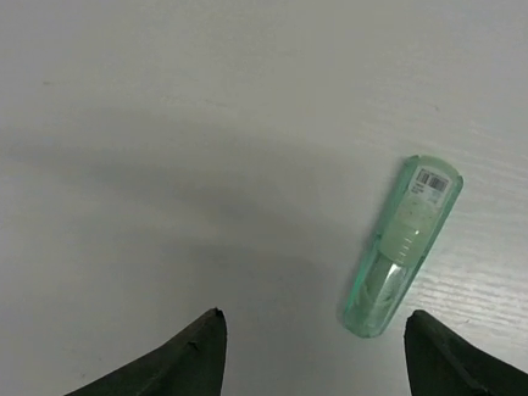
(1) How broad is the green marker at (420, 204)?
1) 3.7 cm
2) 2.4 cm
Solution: 2
